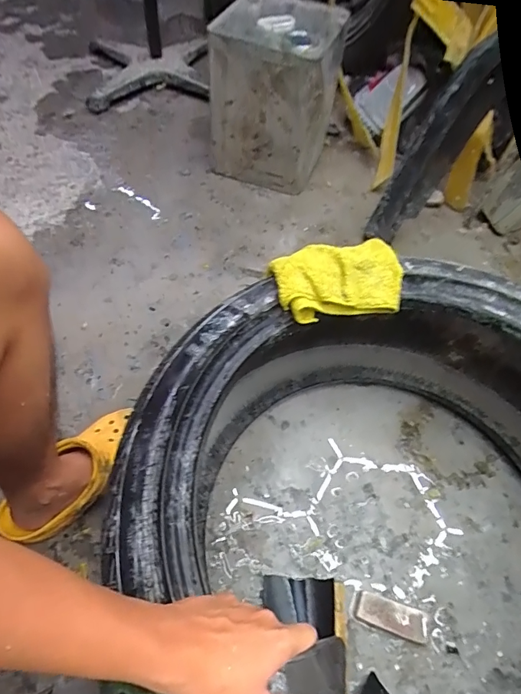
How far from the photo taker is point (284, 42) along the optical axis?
865mm

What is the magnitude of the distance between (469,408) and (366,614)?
36.8 cm

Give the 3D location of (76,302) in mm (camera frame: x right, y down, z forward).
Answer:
(-370, -87, 867)

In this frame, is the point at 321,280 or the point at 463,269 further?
the point at 463,269

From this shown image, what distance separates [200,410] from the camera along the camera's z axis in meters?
0.459

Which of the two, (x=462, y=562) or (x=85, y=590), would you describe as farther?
(x=462, y=562)

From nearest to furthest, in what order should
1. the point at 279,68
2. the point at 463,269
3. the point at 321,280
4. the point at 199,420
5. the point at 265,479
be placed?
the point at 199,420, the point at 321,280, the point at 463,269, the point at 265,479, the point at 279,68

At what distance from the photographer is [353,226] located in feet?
3.500

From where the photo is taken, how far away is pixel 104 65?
1339 mm

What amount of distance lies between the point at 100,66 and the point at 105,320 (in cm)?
96.0

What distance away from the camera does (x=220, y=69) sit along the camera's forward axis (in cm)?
93.3

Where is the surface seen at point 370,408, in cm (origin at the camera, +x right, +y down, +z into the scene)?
(19.1, 11.0, 74.8)

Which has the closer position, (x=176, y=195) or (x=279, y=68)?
(x=279, y=68)

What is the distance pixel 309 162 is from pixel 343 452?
713 millimetres

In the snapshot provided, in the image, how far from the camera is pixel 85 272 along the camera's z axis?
901 mm

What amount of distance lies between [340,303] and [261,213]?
562mm

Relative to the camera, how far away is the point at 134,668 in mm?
259

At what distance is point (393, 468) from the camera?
690 mm

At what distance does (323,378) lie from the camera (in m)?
0.744

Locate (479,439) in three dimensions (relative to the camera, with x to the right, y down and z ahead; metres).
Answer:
(0.371, 0.159, 0.725)

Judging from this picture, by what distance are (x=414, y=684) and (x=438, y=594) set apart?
116 millimetres

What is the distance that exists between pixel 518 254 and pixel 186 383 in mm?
902

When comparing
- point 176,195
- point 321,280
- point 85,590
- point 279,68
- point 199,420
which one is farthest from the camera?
point 176,195
